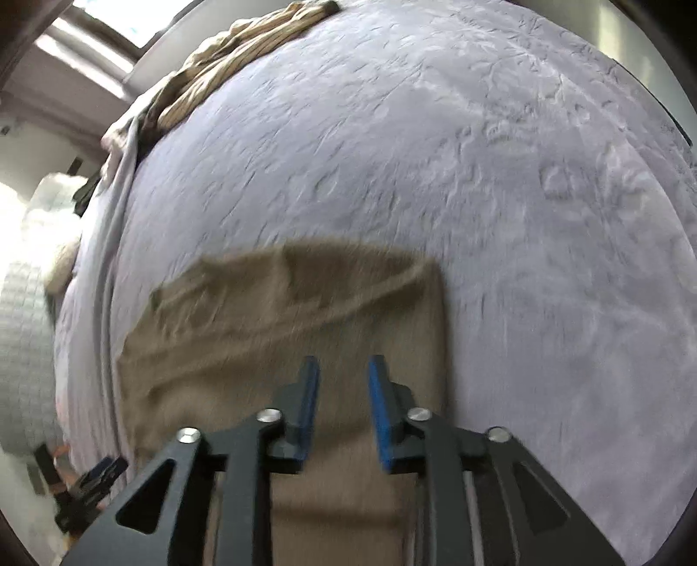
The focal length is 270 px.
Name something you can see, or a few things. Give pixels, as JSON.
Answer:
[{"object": "tan-and-cream striped cloth", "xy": [227, 65]}]

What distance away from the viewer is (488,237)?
0.466 ft

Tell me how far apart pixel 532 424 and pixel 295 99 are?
1.310ft

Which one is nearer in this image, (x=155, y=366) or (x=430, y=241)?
(x=430, y=241)

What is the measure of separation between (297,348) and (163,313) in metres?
0.22

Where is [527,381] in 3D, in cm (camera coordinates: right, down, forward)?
(10.4, 4.6, 12.0)

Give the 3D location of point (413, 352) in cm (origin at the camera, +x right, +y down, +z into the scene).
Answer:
(4.0, 3.0, 14.5)

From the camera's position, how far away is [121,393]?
31.4 cm

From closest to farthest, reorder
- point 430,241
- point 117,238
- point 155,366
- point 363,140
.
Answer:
1. point 430,241
2. point 363,140
3. point 155,366
4. point 117,238

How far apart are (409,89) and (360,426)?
0.28 meters

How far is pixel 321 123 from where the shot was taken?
0.23 m

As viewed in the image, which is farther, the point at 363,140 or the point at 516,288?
the point at 363,140

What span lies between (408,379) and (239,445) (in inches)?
3.97

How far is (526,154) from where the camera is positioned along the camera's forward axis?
0.429 feet

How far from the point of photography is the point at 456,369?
13.6 centimetres

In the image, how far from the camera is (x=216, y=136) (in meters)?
0.34

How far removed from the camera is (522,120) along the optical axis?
0.13 metres

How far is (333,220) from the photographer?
19.7 centimetres
